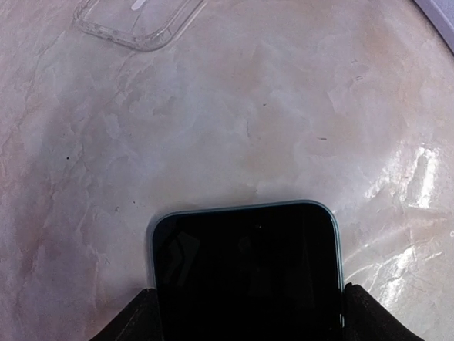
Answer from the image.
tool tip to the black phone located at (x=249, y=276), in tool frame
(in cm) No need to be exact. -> 0 cm left, then 1 cm up, then 1 cm forward.
